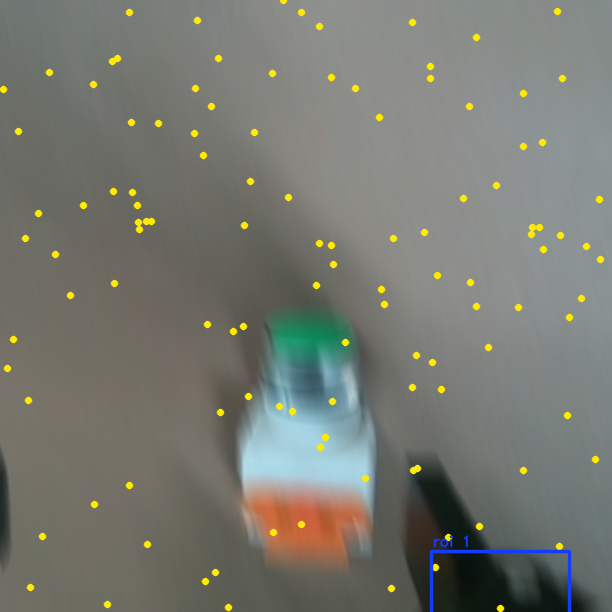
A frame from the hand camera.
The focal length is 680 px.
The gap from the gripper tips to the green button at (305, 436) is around 3.4 centimetres.
